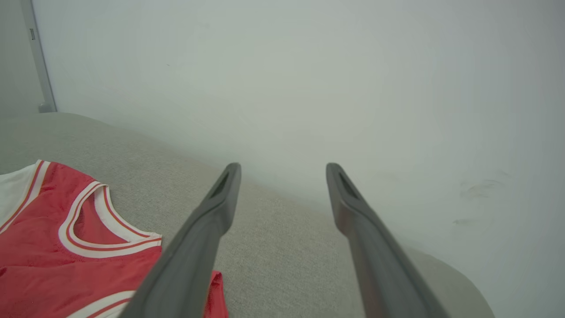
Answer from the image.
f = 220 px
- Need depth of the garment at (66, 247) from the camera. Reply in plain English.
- That's 251 mm.
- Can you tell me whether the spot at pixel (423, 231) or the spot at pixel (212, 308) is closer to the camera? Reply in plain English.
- Closer: the spot at pixel (212, 308)
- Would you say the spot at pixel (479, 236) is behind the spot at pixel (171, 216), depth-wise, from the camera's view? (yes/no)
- yes
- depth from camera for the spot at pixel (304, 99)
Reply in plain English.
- About 522 mm.
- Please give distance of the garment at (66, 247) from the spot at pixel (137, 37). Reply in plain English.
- My estimate is 593 mm.
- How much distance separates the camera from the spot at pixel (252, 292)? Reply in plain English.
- Somewhere near 270 mm.
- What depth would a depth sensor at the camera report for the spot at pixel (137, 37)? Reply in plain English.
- Its depth is about 601 mm.
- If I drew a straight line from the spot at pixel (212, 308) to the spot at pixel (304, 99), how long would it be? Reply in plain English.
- It's about 441 mm.
